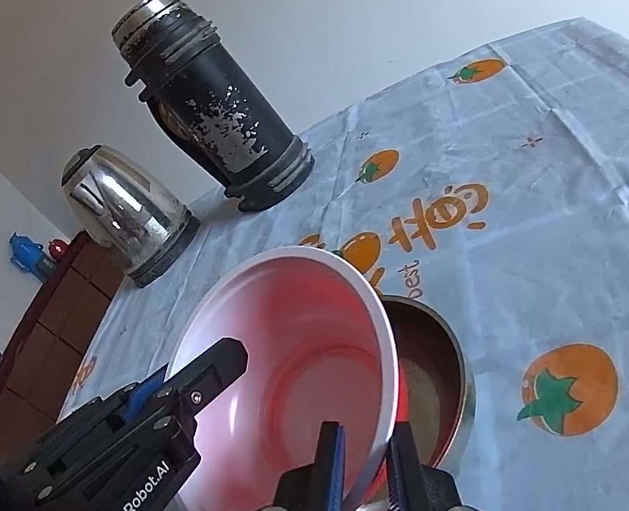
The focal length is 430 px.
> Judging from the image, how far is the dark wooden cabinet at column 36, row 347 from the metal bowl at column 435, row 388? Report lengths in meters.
2.253
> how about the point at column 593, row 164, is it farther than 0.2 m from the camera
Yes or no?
yes
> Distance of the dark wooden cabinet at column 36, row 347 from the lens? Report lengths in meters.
1.820
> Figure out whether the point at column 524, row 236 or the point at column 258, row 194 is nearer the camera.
point at column 524, row 236
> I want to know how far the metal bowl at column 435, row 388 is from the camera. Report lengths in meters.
0.176
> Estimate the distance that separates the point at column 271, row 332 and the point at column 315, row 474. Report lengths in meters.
0.104
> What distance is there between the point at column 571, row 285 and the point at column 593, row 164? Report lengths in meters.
0.127
